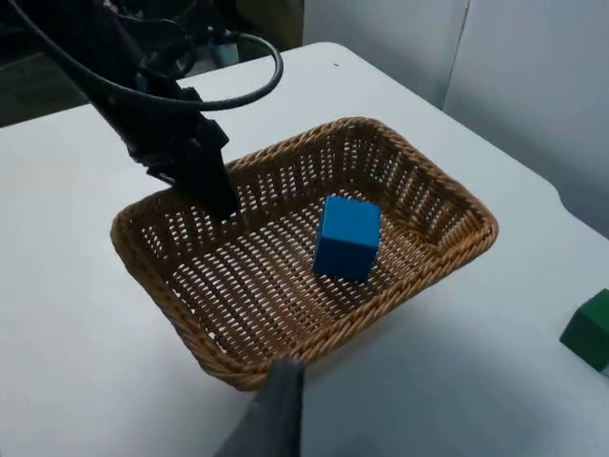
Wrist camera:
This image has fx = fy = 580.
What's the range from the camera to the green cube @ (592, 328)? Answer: That's 55.5 centimetres.
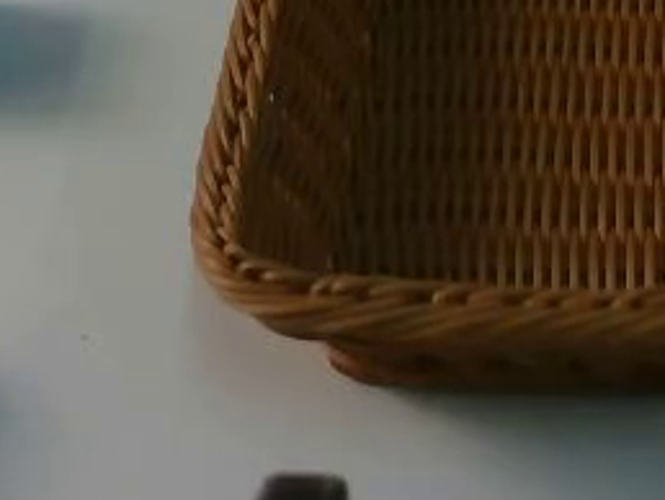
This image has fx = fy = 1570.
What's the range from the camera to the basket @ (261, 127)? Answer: That's 44.4 centimetres.
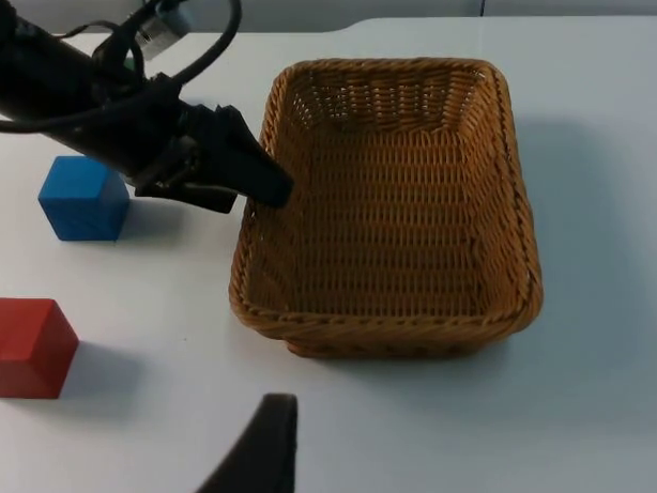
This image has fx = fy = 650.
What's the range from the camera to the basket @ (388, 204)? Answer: That's 54.7 centimetres.
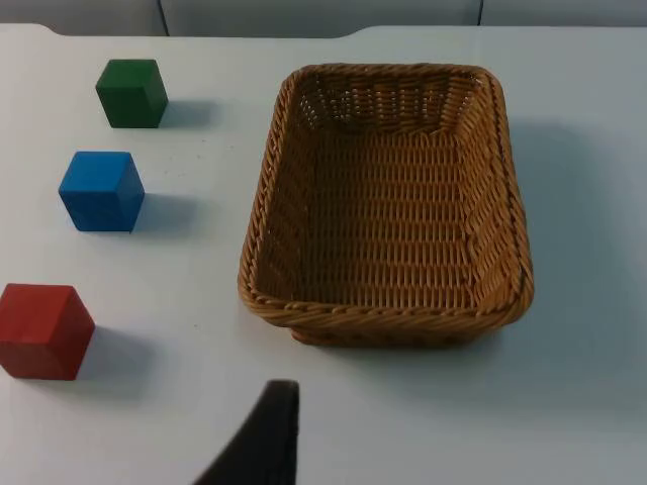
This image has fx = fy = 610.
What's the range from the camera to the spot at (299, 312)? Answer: That's 39.6 centimetres.
